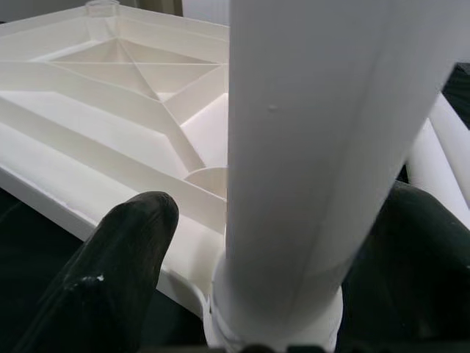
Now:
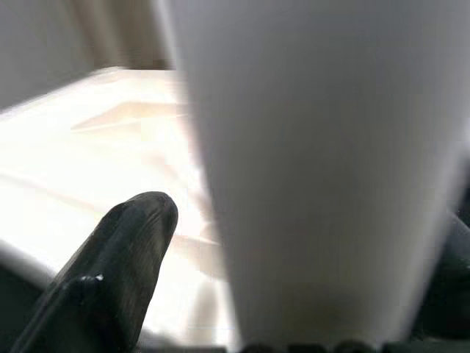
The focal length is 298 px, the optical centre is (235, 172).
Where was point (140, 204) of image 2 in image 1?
on the gripper
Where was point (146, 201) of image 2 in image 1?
on the gripper
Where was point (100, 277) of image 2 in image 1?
on the gripper
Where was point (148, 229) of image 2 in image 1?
on the gripper
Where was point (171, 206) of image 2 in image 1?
on the gripper
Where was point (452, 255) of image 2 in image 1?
on the gripper
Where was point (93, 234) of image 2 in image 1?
on the gripper
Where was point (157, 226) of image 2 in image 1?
on the gripper
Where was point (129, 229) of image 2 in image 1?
on the gripper
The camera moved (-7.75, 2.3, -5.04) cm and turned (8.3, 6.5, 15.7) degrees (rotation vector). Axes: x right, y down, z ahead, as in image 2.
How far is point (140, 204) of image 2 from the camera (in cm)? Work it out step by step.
In image 1: it moves with the camera, so can't triangulate
Estimated depth ≈ 7.9 cm
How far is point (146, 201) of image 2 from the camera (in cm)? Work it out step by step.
In image 1: it moves with the camera, so can't triangulate
Estimated depth ≈ 8.2 cm
